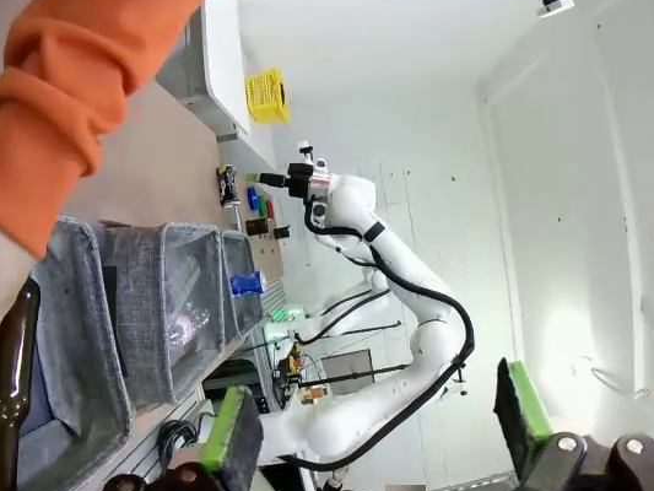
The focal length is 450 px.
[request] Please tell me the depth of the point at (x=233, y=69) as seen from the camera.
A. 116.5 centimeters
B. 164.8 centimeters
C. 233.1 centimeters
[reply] B
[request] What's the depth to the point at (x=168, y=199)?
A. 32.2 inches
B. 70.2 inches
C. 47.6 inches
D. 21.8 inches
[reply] A
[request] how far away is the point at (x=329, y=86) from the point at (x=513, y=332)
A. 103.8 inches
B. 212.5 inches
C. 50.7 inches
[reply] A
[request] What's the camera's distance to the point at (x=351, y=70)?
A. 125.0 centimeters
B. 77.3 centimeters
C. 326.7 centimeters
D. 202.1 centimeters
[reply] C
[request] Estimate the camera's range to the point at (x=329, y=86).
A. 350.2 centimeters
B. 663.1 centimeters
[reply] A
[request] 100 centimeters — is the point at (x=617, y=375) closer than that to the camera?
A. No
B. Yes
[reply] A
